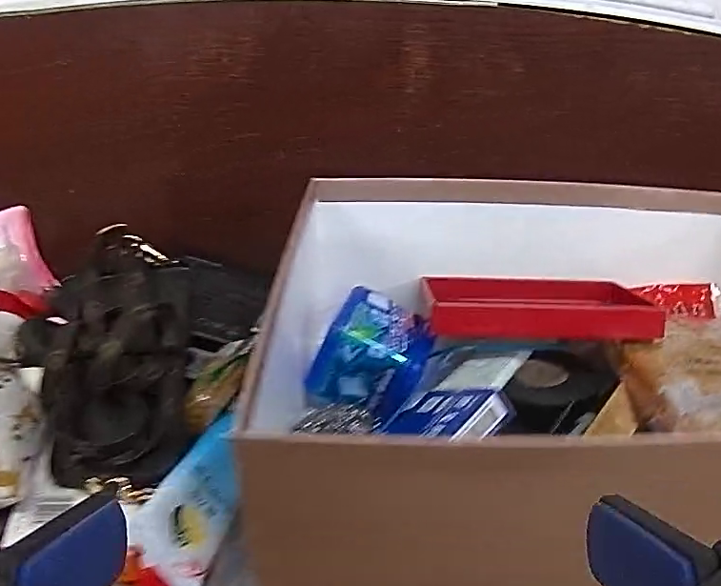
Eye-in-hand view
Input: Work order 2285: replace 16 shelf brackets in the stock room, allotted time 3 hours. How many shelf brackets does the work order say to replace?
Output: The work order says to replace 16 shelf brackets.
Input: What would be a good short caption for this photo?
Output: Open box of assorted household items
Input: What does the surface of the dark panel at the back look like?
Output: It is a reddish-brown surface with faint streaks and a few lighter scuff-like marks.
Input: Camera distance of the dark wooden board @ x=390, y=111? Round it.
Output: Close to 45 cm.
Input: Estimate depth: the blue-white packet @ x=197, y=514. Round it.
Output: That's 31 cm.
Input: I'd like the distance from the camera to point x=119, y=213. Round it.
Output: I'd estimate 48 cm.
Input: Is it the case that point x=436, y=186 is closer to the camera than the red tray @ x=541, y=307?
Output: nope
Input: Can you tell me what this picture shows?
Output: An open brown box with a white interior holds packets, a red tray and other small things, with a dark strappy item and more clutter to its left, in front of a dark reddish-brown panel.
